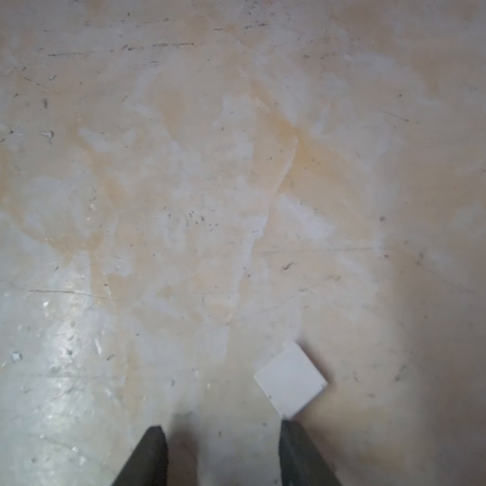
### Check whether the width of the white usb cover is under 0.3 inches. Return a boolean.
false

